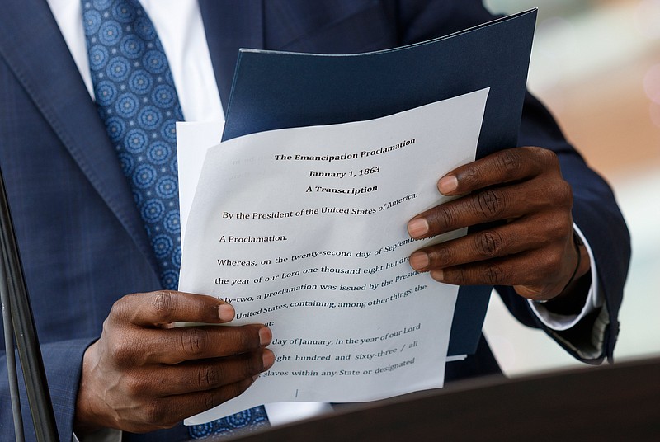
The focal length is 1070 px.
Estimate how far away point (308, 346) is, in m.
0.944
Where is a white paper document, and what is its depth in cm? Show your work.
Pixel: (332, 250)
Opposite edges: (285, 401), (372, 121)
Size in the image = √((372 − 285)² + (401 − 121)²) = 293 px
True size ≈ 24.6 cm
Depth = focal length × true size ÷ size in the image = 1070 × 24.6 ÷ 293 = 89.8 cm
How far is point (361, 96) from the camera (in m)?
0.859
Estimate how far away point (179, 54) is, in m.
1.142
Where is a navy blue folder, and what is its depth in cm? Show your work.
Pixel: (393, 93)
Opposite edges: (238, 71), (517, 125)
Size in the image = √((517 − 238)² + (125 − 71)²) = 284 px
True size ≈ 22.9 cm
Depth = focal length × true size ÷ size in the image = 1070 × 22.9 ÷ 284 = 86.3 cm
